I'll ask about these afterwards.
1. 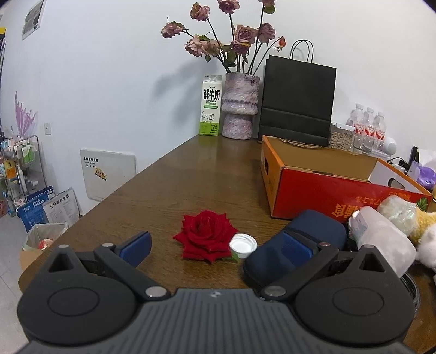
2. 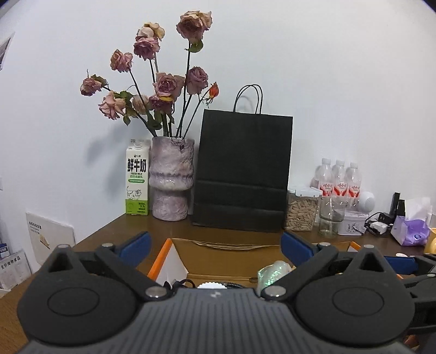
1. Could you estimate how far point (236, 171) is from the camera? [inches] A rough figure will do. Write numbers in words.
twenty-two inches
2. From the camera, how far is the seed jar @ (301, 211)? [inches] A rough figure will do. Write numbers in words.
twenty-two inches
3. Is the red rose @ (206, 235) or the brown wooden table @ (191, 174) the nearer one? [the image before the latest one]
the red rose
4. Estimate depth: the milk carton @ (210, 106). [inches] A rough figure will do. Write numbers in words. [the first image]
twenty-nine inches
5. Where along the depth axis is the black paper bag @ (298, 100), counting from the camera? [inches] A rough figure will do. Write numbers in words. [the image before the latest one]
twenty-five inches
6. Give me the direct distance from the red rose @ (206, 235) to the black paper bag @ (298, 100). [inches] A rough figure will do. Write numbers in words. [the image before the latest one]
twenty-five inches
